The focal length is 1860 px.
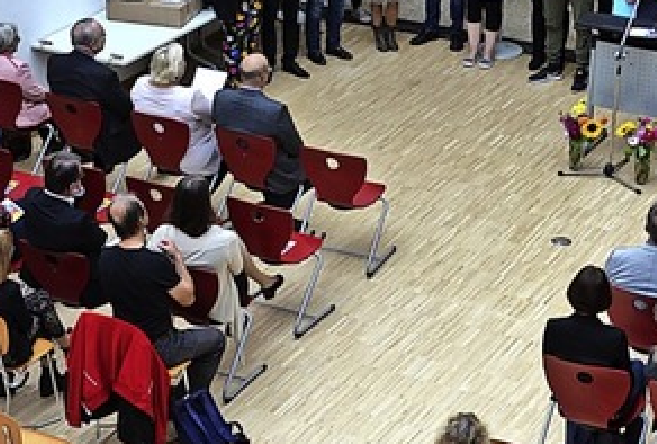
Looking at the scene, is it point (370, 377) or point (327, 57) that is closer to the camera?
point (370, 377)

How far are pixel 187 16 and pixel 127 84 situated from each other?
0.72 meters

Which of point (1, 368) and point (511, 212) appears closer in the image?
point (1, 368)

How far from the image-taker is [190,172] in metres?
12.0

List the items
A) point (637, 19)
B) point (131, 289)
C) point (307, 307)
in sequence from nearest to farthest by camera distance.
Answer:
point (131, 289)
point (307, 307)
point (637, 19)

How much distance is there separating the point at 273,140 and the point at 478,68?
4237 mm

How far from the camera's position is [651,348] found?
9.56m

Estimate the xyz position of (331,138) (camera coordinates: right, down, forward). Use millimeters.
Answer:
(26, -615, 13748)

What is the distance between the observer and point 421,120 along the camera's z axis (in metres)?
14.1

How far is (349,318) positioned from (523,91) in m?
4.26

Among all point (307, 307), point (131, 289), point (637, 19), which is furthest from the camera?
point (637, 19)

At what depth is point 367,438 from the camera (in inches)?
387

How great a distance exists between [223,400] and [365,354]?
3.10ft

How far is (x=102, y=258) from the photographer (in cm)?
940

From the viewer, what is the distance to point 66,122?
12219 millimetres

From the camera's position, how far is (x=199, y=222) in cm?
982

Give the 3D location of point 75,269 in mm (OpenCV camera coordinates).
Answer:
(-1347, 252, 9989)

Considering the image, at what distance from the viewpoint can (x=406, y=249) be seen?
12.0m

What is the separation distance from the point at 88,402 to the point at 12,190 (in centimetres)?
278

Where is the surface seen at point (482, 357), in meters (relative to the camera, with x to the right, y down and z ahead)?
(0.89, 0.78, 10.67)

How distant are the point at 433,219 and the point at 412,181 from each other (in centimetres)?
66

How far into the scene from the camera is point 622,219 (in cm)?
1250
